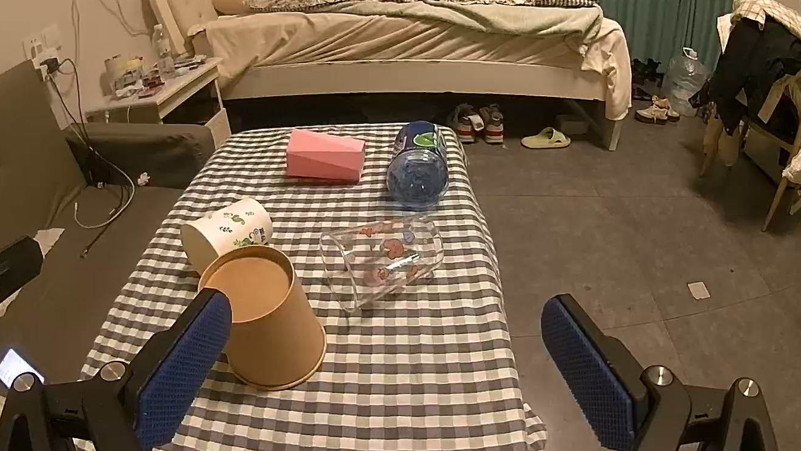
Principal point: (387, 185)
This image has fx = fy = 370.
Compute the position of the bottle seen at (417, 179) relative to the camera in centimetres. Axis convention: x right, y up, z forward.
3.3, 0.7, 42.2
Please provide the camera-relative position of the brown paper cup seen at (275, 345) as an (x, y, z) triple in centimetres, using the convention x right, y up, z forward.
-7.7, -11.0, 23.2
